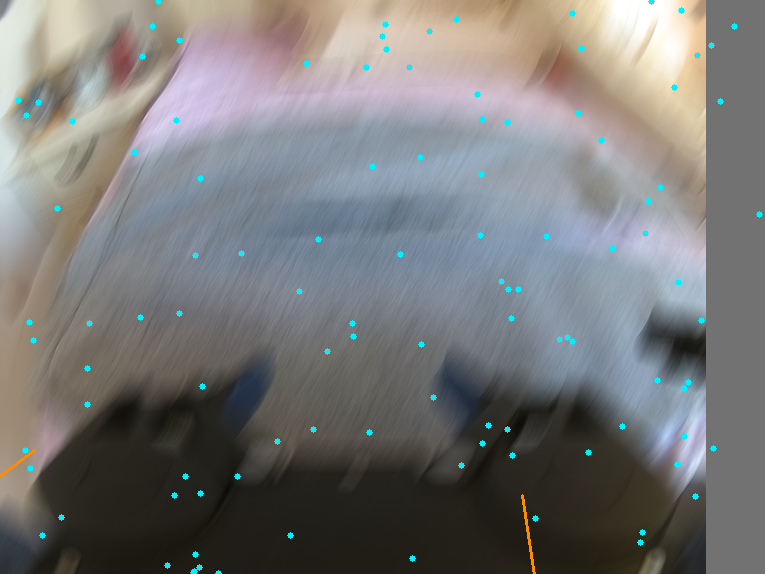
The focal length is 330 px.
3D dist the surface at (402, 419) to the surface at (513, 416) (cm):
9.9
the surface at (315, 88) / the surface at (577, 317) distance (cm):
45.2
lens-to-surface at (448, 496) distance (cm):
5.0
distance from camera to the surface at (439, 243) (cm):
22.8
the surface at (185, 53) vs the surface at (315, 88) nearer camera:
surface at (315, 88)
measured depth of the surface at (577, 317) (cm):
20.5
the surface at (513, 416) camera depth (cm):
7.8
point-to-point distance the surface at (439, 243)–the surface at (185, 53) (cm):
87.2
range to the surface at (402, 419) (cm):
16.9
